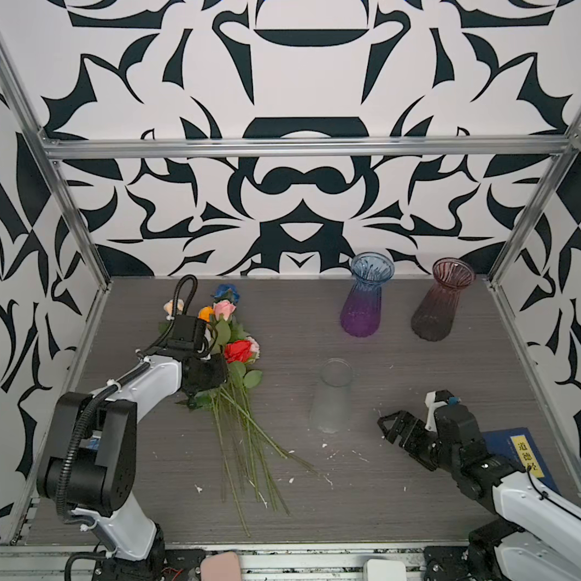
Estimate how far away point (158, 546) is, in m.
0.670
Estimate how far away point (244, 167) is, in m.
1.013
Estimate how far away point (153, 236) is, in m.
1.163
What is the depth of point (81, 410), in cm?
51.8
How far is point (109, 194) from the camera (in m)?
1.073
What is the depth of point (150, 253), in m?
1.216
